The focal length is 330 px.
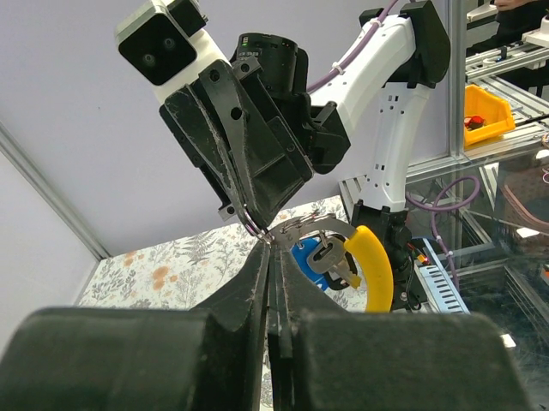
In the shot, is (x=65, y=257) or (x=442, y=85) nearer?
(x=442, y=85)

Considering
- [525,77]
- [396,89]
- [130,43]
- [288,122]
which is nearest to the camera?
[130,43]

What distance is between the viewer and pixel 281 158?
229mm

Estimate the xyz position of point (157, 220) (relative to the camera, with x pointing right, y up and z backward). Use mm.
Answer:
(-339, -30, -949)

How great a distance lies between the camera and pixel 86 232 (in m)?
0.949

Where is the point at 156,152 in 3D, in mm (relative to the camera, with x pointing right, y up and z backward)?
(-298, 142, -828)

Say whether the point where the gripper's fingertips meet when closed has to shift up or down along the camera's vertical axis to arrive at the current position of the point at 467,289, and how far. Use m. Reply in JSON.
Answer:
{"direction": "down", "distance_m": 0.113}

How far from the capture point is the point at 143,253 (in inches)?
36.33

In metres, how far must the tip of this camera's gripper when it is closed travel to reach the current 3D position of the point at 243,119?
0.092

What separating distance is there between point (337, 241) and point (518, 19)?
5.268ft

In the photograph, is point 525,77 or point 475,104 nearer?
point 475,104

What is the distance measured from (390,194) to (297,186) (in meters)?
0.337

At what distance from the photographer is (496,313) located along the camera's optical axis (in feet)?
1.640

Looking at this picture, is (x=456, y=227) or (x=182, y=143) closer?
(x=182, y=143)

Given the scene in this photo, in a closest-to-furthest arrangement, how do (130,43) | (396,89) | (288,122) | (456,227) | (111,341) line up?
(111,341) < (130,43) < (288,122) < (396,89) < (456,227)

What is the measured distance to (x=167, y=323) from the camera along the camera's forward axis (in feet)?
0.108

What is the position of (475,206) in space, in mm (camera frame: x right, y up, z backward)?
(411, 7, -683)

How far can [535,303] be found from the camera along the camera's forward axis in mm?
493

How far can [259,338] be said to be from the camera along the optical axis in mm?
66

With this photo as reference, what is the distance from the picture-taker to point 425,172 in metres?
0.819

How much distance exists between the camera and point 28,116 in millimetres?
764

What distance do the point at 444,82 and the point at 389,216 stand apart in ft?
1.382

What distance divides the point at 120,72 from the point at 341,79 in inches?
21.42

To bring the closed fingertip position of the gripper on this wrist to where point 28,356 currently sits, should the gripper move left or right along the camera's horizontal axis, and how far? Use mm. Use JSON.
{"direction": "left", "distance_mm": 19}

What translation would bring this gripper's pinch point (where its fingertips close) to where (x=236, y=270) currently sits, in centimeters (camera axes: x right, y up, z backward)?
(-8.7, -11.7, -60.6)

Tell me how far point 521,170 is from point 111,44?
917 mm

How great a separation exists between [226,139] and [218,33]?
57.3cm
